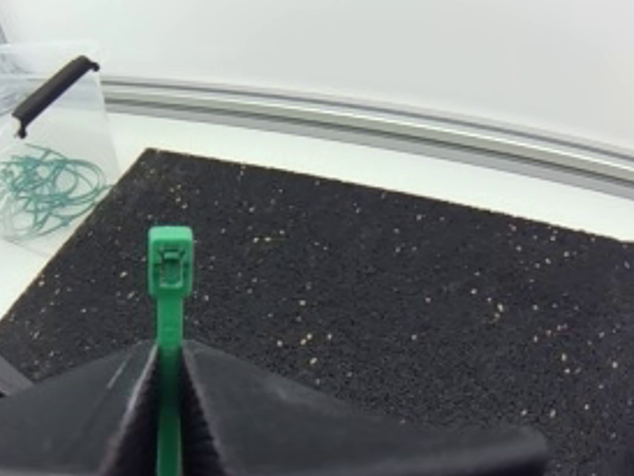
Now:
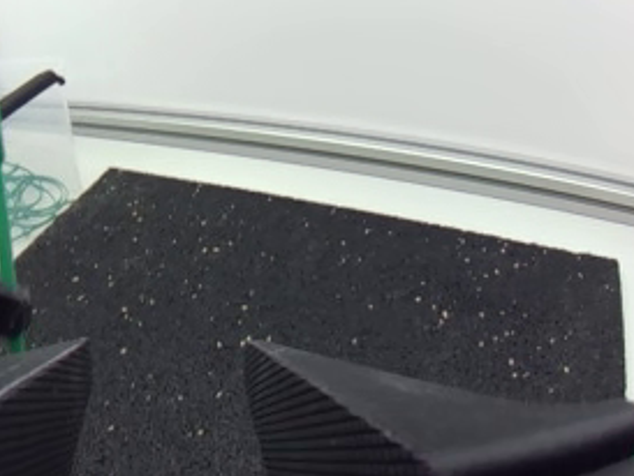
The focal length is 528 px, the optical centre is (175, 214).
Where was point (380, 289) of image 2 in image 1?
[436, 282]
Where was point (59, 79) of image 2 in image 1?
[93, 66]
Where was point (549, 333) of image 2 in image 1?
[599, 327]
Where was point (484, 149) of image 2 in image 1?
[530, 128]
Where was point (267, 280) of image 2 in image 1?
[323, 273]
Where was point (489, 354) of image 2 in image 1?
[543, 349]
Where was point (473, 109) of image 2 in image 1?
[520, 88]
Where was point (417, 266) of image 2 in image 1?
[471, 256]
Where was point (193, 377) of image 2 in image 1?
hidden
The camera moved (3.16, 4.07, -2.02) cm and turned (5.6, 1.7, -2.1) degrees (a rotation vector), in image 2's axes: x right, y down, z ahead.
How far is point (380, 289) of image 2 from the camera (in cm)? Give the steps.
Match in image 1: (436, 282)
Lens distortion: too large to triangulate
Depth ≈ 42.7 cm
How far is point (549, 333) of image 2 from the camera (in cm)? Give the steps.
Match in image 1: (599, 327)
Lens distortion: too large to triangulate
Depth ≈ 34.3 cm
